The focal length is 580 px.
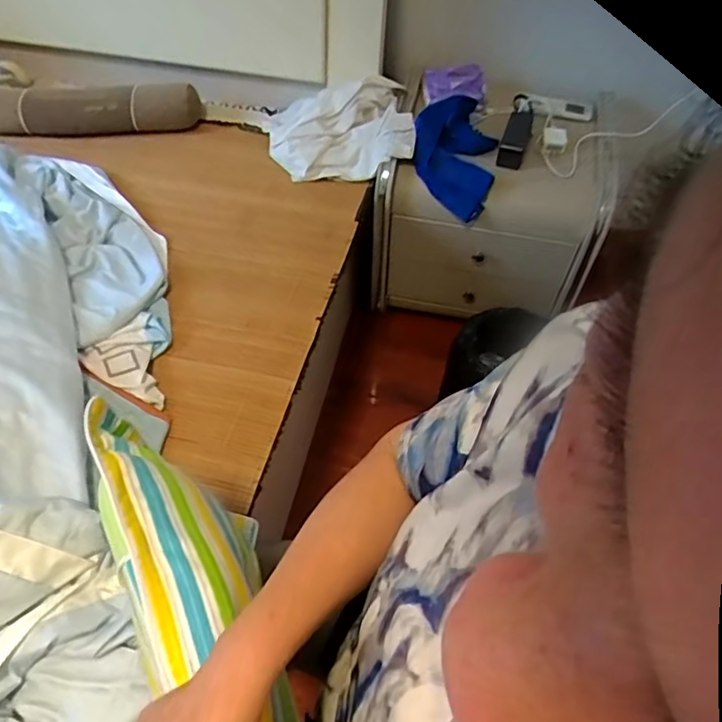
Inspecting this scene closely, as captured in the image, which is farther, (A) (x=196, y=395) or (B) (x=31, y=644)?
(A) (x=196, y=395)

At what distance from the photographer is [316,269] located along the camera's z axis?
111.5 cm

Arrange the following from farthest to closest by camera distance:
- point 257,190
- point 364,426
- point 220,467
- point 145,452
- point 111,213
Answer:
point 364,426, point 257,190, point 111,213, point 220,467, point 145,452

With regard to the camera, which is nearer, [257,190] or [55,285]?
[55,285]

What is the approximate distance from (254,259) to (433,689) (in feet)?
3.053

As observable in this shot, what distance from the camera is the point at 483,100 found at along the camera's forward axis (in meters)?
1.335

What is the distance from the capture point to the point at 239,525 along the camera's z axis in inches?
27.76

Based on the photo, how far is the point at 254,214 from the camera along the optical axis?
47.96 inches

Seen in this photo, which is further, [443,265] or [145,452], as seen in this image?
[443,265]

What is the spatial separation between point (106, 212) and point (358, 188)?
516mm

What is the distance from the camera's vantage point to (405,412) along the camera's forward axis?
4.954 feet

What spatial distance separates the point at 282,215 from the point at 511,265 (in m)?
0.523

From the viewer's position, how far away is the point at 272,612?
0.398m

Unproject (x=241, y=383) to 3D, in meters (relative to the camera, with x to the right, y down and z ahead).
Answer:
(-0.195, 0.037, 0.943)

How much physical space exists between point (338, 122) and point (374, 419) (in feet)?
2.293

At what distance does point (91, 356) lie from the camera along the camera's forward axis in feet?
3.064

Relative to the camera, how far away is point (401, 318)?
1.516 metres

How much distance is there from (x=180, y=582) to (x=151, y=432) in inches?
18.01

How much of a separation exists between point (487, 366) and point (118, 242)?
2.573 feet

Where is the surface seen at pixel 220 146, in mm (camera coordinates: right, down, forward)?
(-337, -516, 1392)

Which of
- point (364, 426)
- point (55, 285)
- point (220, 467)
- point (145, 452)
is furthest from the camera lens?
point (364, 426)

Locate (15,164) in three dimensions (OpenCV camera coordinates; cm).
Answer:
(-72.3, -41.1, 121.3)

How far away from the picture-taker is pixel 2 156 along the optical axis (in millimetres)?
1198
